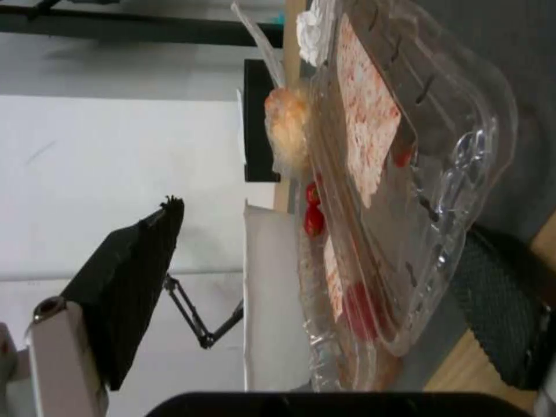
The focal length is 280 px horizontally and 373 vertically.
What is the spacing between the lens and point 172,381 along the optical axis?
1.167 meters

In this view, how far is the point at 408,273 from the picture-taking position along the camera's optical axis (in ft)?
0.481

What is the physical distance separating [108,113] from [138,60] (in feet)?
0.607

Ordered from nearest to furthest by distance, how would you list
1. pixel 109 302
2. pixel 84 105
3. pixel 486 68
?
pixel 109 302 → pixel 486 68 → pixel 84 105

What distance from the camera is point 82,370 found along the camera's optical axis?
0.062 metres

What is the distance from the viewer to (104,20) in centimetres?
72.5

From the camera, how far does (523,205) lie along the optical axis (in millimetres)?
95

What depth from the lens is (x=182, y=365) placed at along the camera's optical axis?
121.0 cm

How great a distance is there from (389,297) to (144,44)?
1.004 metres

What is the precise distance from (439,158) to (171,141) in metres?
0.803

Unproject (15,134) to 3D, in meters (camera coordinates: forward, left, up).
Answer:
(0.735, 0.693, 0.144)

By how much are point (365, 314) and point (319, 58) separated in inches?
7.73

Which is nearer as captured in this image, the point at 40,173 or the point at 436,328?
the point at 436,328

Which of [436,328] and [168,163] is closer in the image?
[436,328]

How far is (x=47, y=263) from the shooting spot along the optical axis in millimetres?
982

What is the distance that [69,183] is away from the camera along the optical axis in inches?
32.79

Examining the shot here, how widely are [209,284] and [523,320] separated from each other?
1131 mm

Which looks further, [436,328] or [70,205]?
[70,205]

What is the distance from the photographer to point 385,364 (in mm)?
167

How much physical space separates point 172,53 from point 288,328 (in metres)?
0.827

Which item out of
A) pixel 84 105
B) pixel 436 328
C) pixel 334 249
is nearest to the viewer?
pixel 436 328

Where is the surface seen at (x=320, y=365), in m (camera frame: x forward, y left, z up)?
(0.235, -0.034, -0.099)

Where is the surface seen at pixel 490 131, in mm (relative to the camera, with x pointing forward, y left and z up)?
(101, -76, 21)
